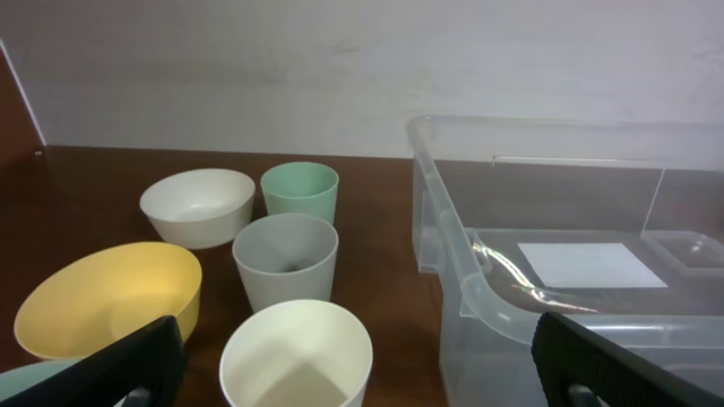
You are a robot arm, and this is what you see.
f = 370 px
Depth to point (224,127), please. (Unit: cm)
The depth is 61.9 centimeters.
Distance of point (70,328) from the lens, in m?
Close to 0.283 meters.
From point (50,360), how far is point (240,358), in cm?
They're about 13.2 centimeters apart.
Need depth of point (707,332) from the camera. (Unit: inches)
5.3 inches.
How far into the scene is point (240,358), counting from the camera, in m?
That's 0.200 meters.
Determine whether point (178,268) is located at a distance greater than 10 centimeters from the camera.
yes
